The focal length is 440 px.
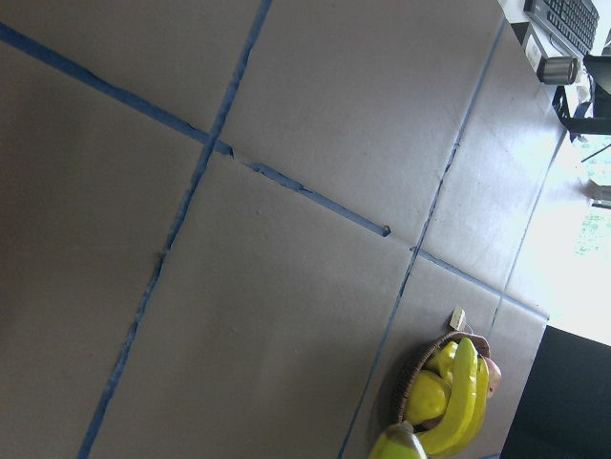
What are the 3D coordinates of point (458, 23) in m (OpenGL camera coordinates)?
(0.213, 0.290, -0.618)

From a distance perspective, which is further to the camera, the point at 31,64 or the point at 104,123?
the point at 104,123

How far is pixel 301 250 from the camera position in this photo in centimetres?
50.2

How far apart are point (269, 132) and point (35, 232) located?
22.0 centimetres

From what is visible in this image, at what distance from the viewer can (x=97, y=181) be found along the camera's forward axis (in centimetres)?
33.4

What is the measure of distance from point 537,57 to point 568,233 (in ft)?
1.743

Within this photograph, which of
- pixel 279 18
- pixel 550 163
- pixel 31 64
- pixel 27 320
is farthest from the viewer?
pixel 550 163

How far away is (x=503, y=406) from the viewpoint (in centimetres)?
114.7

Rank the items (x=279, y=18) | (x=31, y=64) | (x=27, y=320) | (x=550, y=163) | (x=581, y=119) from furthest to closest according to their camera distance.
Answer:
1. (x=581, y=119)
2. (x=550, y=163)
3. (x=279, y=18)
4. (x=27, y=320)
5. (x=31, y=64)

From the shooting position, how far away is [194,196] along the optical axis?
0.394 metres

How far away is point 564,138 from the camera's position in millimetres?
1014

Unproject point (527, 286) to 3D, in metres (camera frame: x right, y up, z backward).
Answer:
(0.532, -0.130, -1.066)

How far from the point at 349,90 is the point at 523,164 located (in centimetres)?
54.4

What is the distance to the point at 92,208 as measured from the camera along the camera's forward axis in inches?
13.23

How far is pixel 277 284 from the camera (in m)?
0.488

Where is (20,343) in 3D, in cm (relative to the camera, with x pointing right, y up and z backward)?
(-20.8, -8.1, -32.2)

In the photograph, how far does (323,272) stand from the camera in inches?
21.13

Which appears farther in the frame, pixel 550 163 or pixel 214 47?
pixel 550 163

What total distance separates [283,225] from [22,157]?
0.247 meters

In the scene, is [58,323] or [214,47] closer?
[58,323]

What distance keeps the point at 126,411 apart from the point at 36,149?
23.6 centimetres

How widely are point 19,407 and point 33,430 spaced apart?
0.082ft

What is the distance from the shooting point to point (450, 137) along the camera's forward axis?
669 mm
